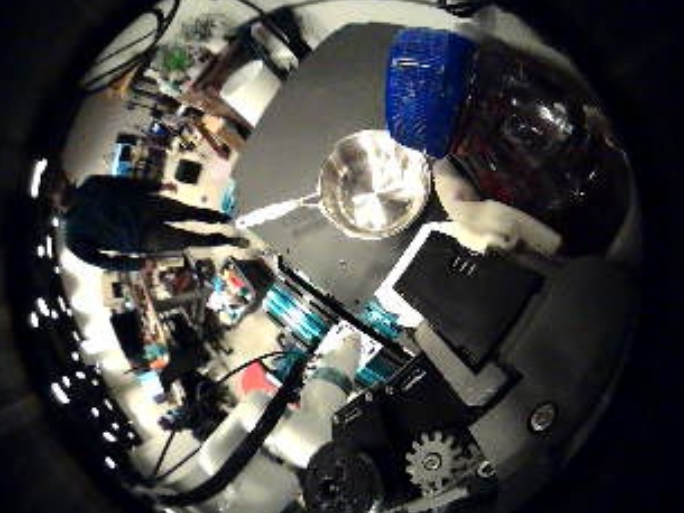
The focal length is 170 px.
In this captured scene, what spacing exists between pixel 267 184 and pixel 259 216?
0.18 metres

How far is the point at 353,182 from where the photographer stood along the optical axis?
0.33 metres

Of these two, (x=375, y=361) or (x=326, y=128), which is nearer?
(x=326, y=128)

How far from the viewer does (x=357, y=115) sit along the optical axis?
0.33 metres

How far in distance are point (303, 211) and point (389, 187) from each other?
0.640 ft

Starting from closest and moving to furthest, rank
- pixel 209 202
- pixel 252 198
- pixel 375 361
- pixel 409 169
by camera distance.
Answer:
pixel 409 169 → pixel 252 198 → pixel 375 361 → pixel 209 202

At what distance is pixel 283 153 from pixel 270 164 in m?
0.05

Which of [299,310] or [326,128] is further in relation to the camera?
[299,310]

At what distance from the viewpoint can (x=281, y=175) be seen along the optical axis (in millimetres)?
398

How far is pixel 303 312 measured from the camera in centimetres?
53.7

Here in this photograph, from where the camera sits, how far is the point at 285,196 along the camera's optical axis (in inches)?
15.70

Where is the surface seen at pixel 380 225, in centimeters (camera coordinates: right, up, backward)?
(7.3, 6.0, -32.4)

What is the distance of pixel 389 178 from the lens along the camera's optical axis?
314 mm

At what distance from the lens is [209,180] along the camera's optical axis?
1.80 metres

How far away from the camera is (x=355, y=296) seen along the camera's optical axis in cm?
36.4

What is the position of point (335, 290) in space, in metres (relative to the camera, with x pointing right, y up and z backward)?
(-0.015, -0.075, -0.378)

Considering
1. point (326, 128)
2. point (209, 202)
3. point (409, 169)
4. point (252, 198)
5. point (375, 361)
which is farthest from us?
point (209, 202)

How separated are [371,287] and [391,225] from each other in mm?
133

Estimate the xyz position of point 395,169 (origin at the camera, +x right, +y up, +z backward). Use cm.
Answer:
(10.5, 16.7, -30.3)

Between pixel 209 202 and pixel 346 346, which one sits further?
pixel 209 202

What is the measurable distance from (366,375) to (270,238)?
1.815 ft

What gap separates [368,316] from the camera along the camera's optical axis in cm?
37.6

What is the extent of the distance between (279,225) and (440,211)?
14.26 inches
